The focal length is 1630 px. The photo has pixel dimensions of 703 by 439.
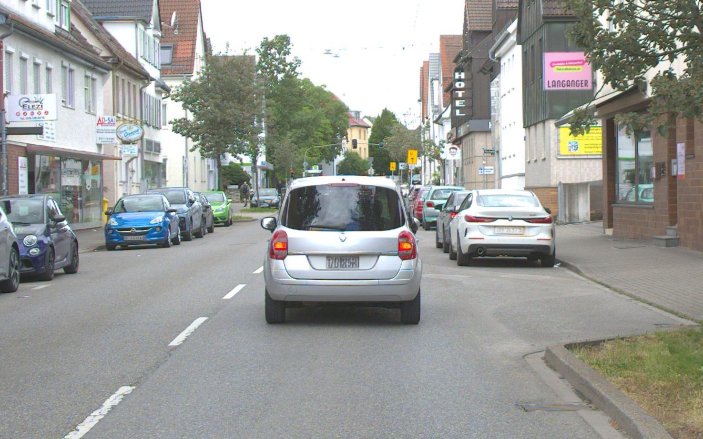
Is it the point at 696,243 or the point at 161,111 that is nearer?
the point at 696,243

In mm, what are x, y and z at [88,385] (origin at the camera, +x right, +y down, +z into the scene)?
(-2046, 1284, 12731)

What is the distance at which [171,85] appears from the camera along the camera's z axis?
251 feet

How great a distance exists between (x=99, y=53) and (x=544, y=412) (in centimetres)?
4681

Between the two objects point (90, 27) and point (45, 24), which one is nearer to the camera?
point (45, 24)

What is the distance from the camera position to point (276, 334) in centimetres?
1654

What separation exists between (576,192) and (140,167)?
841 inches

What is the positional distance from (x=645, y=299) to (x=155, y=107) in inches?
1983

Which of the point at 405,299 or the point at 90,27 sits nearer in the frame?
the point at 405,299

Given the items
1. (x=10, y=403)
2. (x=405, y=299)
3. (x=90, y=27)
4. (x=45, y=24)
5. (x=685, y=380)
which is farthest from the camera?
(x=90, y=27)

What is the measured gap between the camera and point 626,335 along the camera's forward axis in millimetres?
16695

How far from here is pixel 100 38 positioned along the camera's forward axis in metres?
63.1

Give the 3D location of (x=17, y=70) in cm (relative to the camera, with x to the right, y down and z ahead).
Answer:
(-886, -394, 4342)

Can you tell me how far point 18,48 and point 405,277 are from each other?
1154 inches

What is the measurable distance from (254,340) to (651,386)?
4840 millimetres

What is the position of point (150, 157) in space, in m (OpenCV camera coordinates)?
(-8.12, -2.48, 66.03)

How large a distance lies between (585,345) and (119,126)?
146ft

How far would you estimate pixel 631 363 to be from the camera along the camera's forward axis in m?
13.8

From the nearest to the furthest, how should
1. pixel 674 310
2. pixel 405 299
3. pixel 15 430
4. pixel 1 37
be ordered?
pixel 15 430 → pixel 405 299 → pixel 674 310 → pixel 1 37

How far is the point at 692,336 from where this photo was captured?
51.0 ft

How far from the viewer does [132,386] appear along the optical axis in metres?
12.6

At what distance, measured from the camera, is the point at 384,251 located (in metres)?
16.4

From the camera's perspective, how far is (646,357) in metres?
14.1
